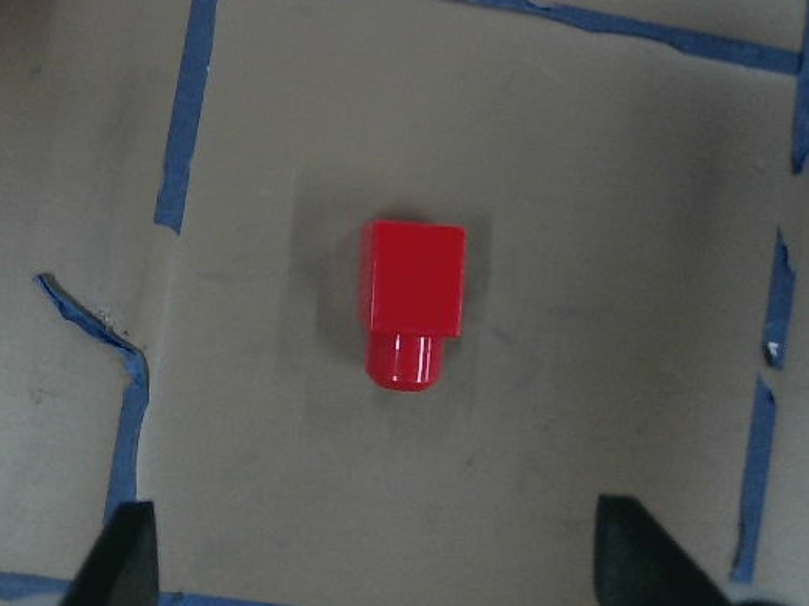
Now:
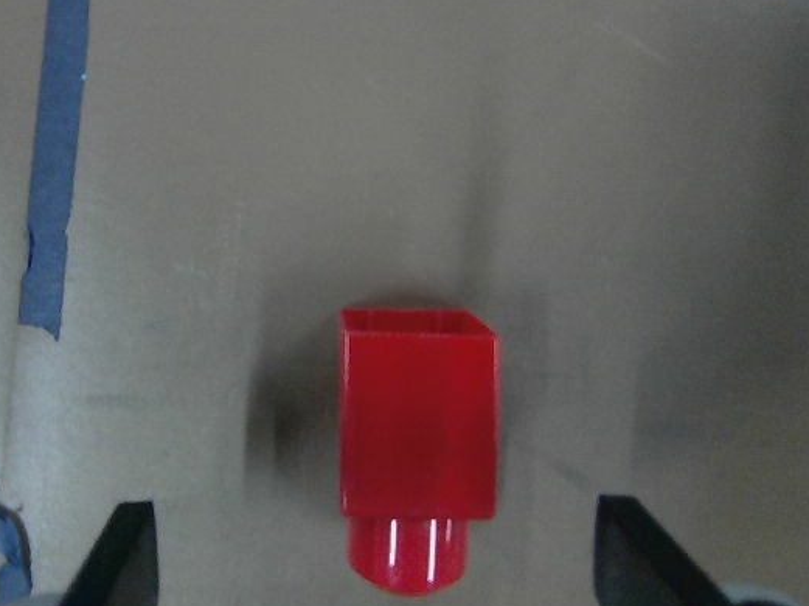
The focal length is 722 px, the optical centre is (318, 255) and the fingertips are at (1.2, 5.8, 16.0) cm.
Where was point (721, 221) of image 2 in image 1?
[596, 182]
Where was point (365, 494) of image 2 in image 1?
[383, 317]
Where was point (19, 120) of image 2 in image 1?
[164, 92]
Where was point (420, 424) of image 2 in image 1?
[417, 275]
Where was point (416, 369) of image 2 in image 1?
[417, 243]
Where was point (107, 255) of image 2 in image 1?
[215, 181]
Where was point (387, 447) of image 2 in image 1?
[397, 288]
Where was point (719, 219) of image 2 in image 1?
[595, 181]
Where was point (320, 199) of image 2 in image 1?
[352, 155]
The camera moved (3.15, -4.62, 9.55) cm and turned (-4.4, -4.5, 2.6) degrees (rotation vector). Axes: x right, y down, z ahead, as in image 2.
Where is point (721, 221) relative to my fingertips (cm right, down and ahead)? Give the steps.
Match in image 1: (596, 182)
Lens distortion: small
Without the rotation = (596, 182) rotated by (4.4, 4.5, -2.6) degrees = (662, 107)
Shift in y = 107 − 221 = -114 px
Pixels from centre = 107 − 255 = -148 px
Depth = (focal length × move down − pixels from centre × move ahead) / shift = (722 × (-4.62) − (-148) × 9.55) / (-114) = (-3335.64 − (-1413.4)) / (-114) = -1922.24 / (-114) = 16.9 cm
Right of the camera = (x − centre x) × depth / focal length = (721 − 318) × 16.9 / 722 = 9.4 cm
Down from the camera = (y − centre y) × depth / focal length = (221 − 255) × 16.9 / 722 = -0.8 cm
From the fingertips = (right, down, depth) − fingertips = (9.4, -0.8, 16.9) − (1.2, 5.8, 16.0) = (8.2, -6.6, 0.9) cm
Is that point where the fingertips would close? no
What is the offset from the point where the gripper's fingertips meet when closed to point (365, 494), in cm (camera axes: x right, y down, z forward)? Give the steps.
Match in image 1: (383, 317)
Lens distortion: small
Without the rotation = (383, 317) rotated by (4.4, 4.5, -2.6) degrees = (442, 257)
Shift in y = 257 − 494 = -237 px
Pixels from centre = 257 − 255 = 2 px
Depth = (focal length × move down − pixels from centre × move ahead) / shift = (722 × (-4.62) − 2 × 9.55) / (-237) = (-3335.64 − 19.1) / (-237) = -3354.74 / (-237) = 14.2 cm
Right of the camera = (x − centre x) × depth / focal length = (365 − 318) × 14.2 / 722 = 0.9 cm
Down from the camera = (y − centre y) × depth / focal length = (494 − 255) × 14.2 / 722 = 4.7 cm
From the fingertips = (right, down, depth) − fingertips = (0.9, 4.7, 14.2) − (1.2, 5.8, 16.0) = (-0.3, -1.1, -1.8) cm
Is that point where the fingertips would close? maybe
